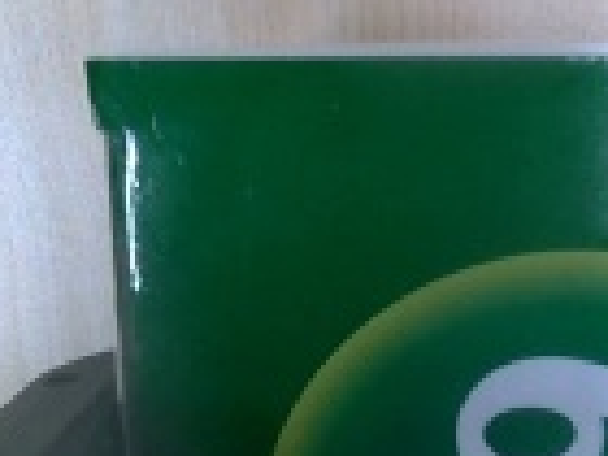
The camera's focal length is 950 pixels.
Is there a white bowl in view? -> no
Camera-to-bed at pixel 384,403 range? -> can't see any bed
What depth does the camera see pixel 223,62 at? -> around 7.2 centimetres
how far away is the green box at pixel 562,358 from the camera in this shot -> around 7.0 centimetres
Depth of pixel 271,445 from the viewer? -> around 7.6 centimetres
